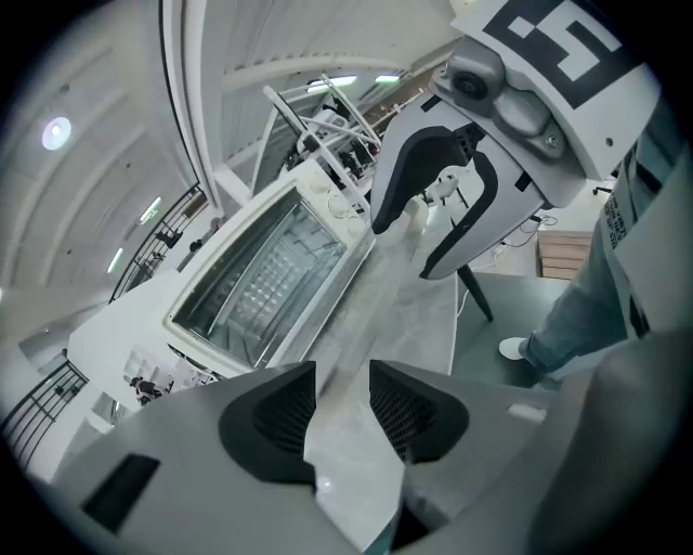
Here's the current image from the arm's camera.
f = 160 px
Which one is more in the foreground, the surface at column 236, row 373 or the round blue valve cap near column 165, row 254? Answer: Not found
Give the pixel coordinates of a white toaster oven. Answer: column 260, row 284
